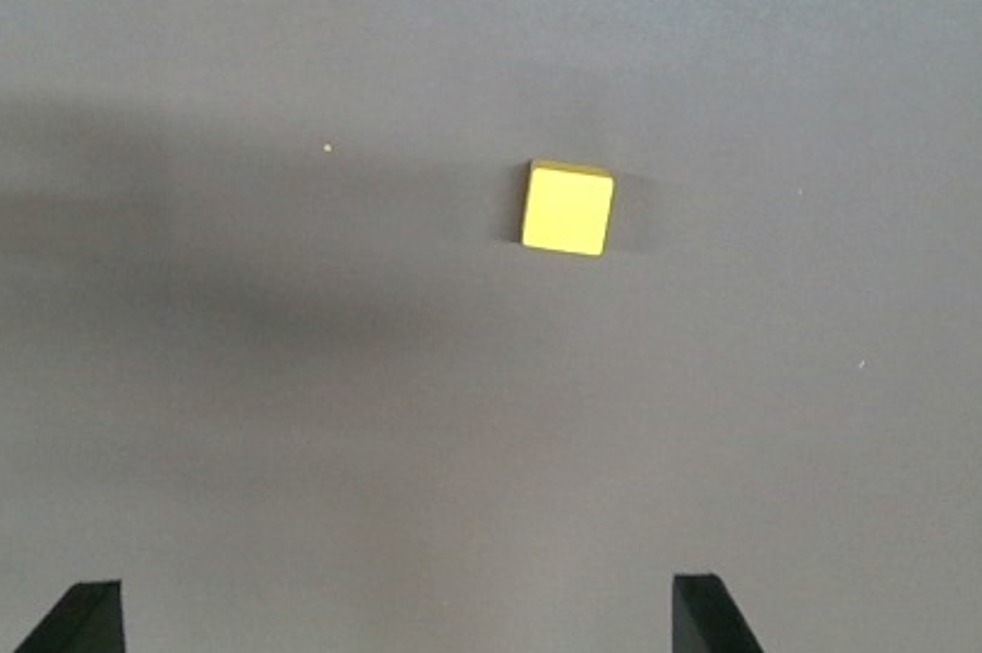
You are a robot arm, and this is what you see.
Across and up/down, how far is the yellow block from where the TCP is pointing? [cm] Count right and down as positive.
8.1, -4.8
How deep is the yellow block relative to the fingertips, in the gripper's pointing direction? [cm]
41.4
